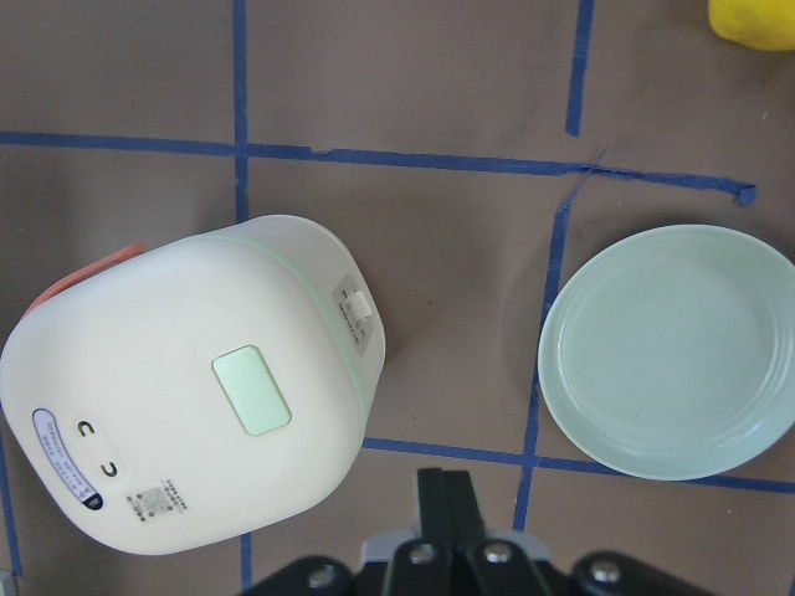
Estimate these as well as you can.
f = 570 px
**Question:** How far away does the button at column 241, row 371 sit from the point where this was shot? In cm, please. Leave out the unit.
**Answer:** 28.1

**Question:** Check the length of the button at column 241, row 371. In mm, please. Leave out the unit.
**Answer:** 44

